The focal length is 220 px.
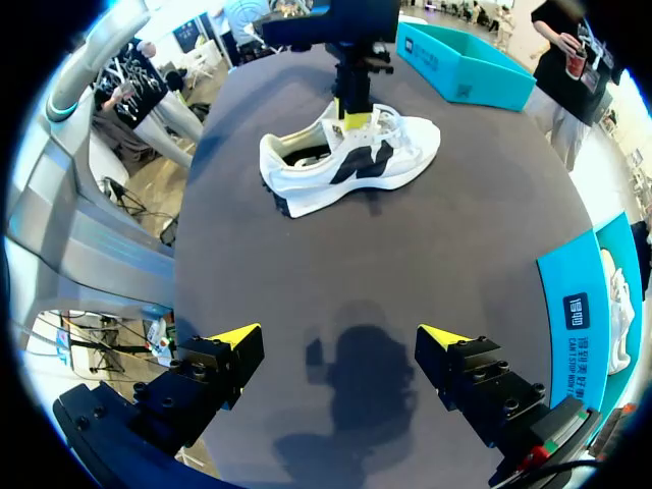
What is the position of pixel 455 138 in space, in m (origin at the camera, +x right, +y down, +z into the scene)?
(0.233, -0.226, 0.343)

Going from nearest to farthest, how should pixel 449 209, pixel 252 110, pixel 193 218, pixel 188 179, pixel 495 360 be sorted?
pixel 495 360
pixel 449 209
pixel 193 218
pixel 188 179
pixel 252 110

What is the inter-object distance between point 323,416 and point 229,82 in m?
1.003

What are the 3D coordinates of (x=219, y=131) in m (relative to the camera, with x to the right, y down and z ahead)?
(-0.309, -0.304, 0.424)

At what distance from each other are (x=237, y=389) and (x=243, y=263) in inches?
10.04

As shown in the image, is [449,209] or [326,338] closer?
[326,338]

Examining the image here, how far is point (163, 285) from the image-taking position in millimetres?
539

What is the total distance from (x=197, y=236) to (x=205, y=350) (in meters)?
0.344

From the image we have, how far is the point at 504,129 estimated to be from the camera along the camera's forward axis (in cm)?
34.7

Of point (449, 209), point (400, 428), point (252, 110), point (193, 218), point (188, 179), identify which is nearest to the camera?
point (400, 428)

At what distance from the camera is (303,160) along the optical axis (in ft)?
0.959

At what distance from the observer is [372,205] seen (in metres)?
0.312

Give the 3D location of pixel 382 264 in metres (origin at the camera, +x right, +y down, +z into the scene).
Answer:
(0.057, 0.019, 0.284)

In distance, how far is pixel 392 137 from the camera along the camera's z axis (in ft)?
0.843

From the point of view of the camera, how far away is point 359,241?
0.973 feet

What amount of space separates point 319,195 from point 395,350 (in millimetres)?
235

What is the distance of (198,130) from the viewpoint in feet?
3.981

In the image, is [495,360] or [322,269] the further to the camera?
[322,269]

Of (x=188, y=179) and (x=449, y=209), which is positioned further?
(x=188, y=179)

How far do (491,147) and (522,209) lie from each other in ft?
0.496

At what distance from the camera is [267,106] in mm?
430

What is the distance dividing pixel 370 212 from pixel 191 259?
321mm

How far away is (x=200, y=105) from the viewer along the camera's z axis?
1.749 meters
